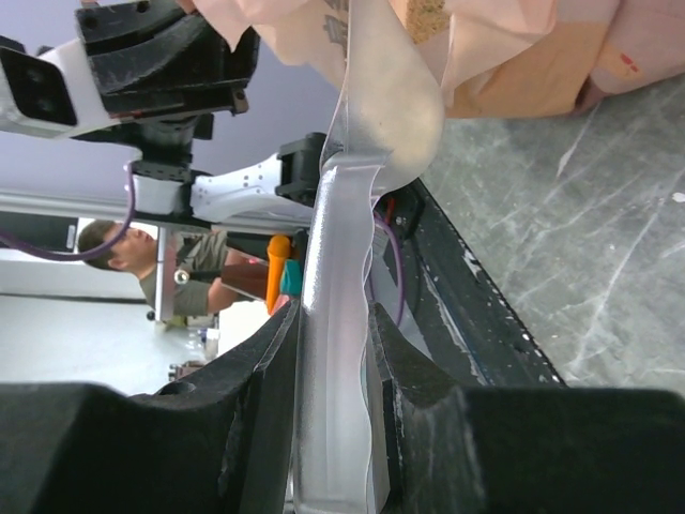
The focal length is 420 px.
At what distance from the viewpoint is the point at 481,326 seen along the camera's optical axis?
0.37 metres

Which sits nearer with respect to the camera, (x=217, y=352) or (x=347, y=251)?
(x=347, y=251)

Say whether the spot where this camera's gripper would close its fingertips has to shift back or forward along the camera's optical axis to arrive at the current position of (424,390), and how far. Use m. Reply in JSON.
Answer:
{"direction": "back", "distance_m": 0.078}

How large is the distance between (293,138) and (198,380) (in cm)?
78.4

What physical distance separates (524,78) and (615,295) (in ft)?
0.46

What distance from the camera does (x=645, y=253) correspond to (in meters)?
0.23

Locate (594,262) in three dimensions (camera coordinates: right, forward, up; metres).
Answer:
(0.156, 0.267, -0.005)

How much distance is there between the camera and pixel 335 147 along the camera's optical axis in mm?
162

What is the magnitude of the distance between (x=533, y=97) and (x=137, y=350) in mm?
3261

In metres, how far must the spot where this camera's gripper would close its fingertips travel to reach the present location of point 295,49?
0.13

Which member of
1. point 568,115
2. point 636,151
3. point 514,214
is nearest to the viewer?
point 636,151

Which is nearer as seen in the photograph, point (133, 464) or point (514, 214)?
point (133, 464)

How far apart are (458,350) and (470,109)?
0.22 meters

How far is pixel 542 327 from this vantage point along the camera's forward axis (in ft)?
1.00

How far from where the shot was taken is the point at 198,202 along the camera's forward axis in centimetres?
62.2

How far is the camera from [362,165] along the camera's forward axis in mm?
158

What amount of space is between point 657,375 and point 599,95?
16.0 cm

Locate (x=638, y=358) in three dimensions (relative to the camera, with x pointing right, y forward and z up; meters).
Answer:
(0.162, 0.234, -0.058)

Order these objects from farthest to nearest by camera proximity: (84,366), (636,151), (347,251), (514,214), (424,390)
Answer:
1. (84,366)
2. (514,214)
3. (636,151)
4. (347,251)
5. (424,390)

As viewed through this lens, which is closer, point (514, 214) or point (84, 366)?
point (514, 214)

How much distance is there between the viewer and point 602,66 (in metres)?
0.23

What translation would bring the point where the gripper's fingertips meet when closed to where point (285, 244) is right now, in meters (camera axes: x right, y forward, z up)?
(-0.132, 0.742, 0.040)

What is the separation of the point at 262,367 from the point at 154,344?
3349 millimetres

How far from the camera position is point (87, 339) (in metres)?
2.96

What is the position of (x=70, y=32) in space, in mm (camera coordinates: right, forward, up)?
(-425, 631, 337)

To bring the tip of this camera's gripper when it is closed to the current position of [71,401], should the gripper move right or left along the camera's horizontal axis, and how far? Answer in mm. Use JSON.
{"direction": "left", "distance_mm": 17}

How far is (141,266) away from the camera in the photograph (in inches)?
61.30
